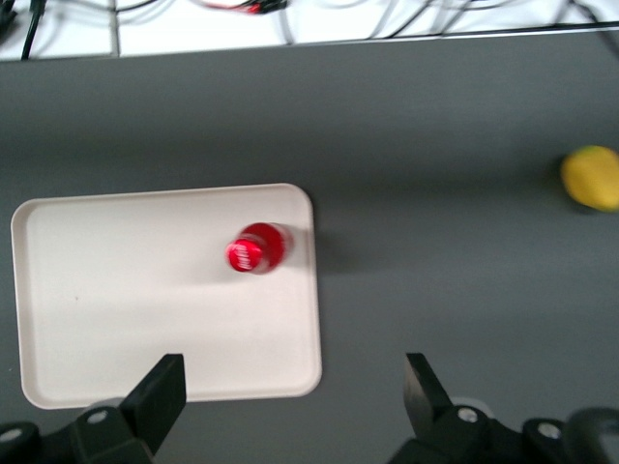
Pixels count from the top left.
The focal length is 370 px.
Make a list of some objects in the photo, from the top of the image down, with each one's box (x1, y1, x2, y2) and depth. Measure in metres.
1. yellow lemon: [561, 146, 619, 212]; 0.428 m
2. white tray: [12, 184, 321, 409]; 0.472 m
3. red bottle: [225, 222, 292, 274]; 0.305 m

